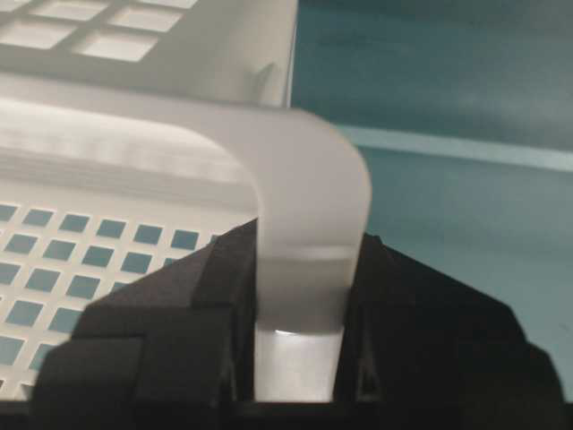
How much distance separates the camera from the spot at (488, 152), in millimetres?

It's about 384 millimetres away.

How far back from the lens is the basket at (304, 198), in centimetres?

The camera is 10.6 centimetres from the basket at (304, 198).

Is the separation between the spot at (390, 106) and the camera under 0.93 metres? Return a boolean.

True

